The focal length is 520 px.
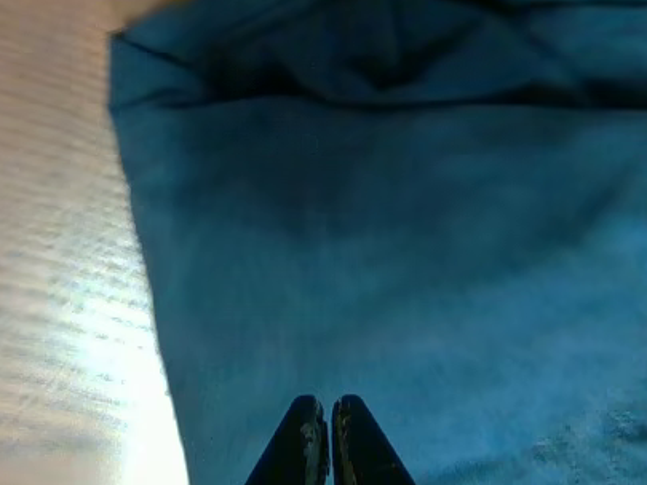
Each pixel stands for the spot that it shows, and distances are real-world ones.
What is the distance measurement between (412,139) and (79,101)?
0.097m

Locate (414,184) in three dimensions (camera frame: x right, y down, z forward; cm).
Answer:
(2.8, -1.8, 16.0)

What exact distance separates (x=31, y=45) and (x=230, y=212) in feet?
0.232

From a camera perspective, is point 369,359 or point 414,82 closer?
point 414,82

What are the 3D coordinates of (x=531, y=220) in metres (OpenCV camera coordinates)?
(0.068, -0.007, 0.168)

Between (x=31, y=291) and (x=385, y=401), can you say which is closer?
(x=31, y=291)

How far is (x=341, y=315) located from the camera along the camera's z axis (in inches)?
6.69

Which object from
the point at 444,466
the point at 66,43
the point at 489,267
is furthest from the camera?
the point at 444,466

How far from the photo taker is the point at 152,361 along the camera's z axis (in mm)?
172

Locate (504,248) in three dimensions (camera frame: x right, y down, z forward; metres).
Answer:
(0.060, 0.002, 0.170)

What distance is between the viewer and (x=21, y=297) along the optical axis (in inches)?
6.28

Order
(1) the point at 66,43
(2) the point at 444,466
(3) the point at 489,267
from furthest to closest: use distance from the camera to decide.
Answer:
(2) the point at 444,466
(3) the point at 489,267
(1) the point at 66,43

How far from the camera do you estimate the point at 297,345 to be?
0.171m

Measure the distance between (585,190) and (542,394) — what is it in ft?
0.263

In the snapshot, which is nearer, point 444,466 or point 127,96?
point 127,96

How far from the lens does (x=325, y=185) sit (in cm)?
15.7

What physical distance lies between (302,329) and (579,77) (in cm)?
11.9

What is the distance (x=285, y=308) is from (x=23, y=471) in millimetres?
106

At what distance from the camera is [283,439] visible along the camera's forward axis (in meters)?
0.075

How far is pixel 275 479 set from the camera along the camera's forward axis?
65mm

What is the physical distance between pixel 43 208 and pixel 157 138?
0.041 m

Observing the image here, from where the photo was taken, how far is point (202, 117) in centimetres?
14.8

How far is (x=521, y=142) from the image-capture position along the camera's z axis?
6.32 inches
